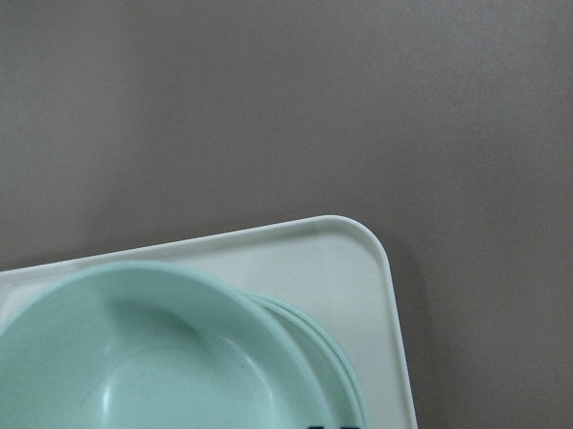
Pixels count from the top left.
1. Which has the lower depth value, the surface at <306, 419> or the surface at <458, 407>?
Closer: the surface at <306, 419>
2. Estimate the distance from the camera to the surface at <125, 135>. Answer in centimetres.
The surface at <125, 135> sits about 32 centimetres away.
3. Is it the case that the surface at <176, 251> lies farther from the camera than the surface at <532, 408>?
yes
